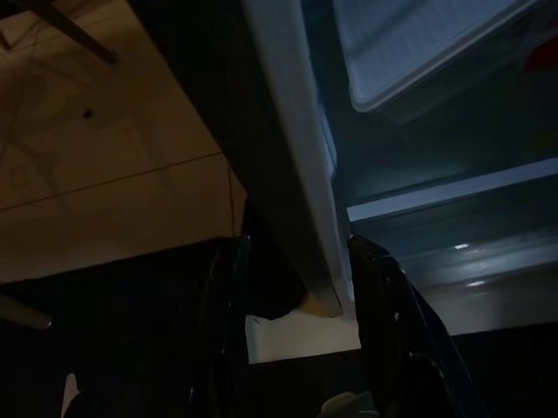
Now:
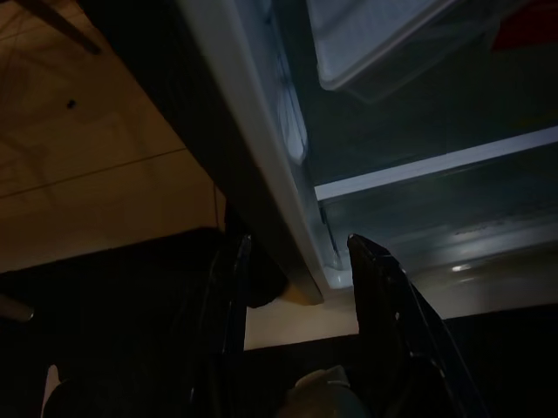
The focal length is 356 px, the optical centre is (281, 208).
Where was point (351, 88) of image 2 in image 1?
[384, 110]
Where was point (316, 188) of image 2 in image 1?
[348, 209]
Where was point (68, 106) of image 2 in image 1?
[85, 115]
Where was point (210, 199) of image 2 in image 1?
[225, 209]
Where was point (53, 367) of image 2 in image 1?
[71, 375]
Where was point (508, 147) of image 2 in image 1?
[541, 170]
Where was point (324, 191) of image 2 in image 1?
[356, 212]
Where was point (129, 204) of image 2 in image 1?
[144, 213]
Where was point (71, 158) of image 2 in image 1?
[88, 166]
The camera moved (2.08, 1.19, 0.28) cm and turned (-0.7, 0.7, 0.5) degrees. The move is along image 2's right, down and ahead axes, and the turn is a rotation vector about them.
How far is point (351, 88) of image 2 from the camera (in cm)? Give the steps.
In image 1: (384, 110)
Lens distortion: small
Without the rotation = (384, 110) rotated by (0.7, -0.7, -0.5) degrees = (379, 105)
Shift in x = 379 - 351 = 28 px
Pixels from centre = 379 - 281 = 98 px
Depth = (focal length × move right - pixels from centre × move ahead) / shift = (356 × 2.08 - 98 × 0.28) / 28 = (740.48 - 27.44) / 28 = 713.04 / 28 = 25.5 cm
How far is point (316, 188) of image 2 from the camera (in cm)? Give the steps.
In image 1: (348, 209)
Lens distortion: small
Without the rotation = (348, 209) rotated by (0.7, -0.7, -0.5) degrees = (343, 204)
Shift in x = 343 - 316 = 27 px
Pixels from centre = 343 - 281 = 62 px
Depth = (focal length × move right - pixels from centre × move ahead) / shift = (356 × 2.08 - 62 × 0.28) / 27 = (740.48 - 17.36) / 27 = 723.12 / 27 = 26.8 cm
